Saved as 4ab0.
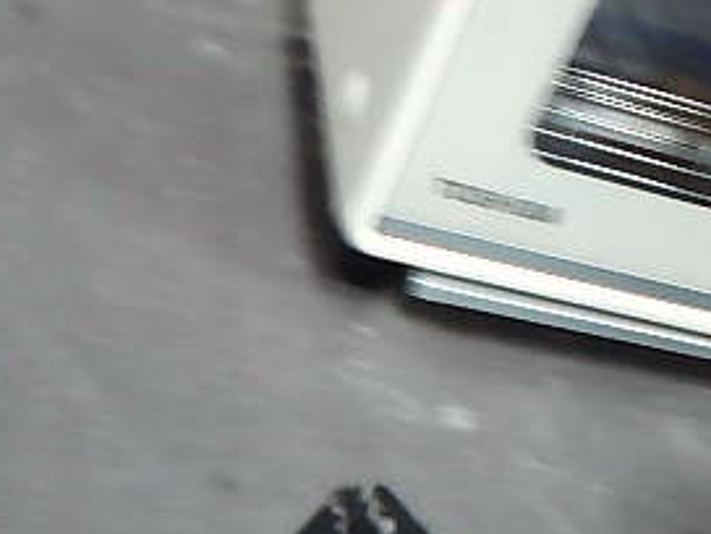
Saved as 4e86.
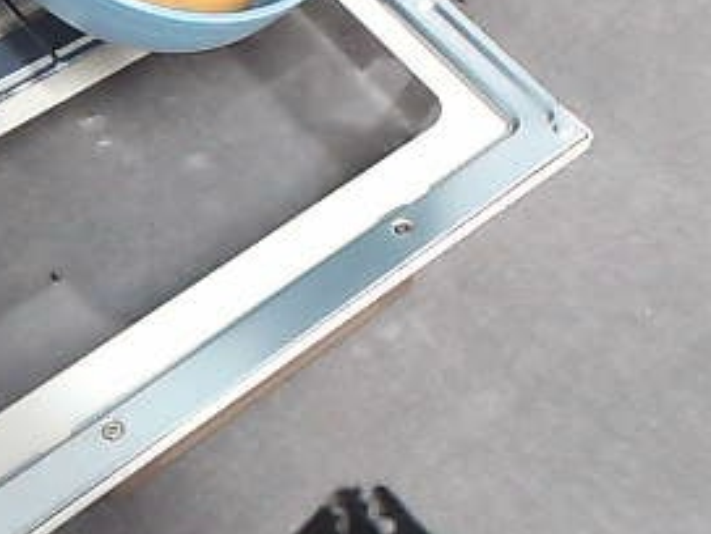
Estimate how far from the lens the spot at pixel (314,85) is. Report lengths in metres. approx. 0.496 m
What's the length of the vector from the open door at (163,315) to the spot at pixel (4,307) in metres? approx. 0.076 m
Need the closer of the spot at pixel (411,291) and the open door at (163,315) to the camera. the open door at (163,315)
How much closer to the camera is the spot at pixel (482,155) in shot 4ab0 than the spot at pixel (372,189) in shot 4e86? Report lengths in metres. 0.072 m
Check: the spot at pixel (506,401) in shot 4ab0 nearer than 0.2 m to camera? no
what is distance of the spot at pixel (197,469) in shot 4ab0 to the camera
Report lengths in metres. approx. 0.302 m
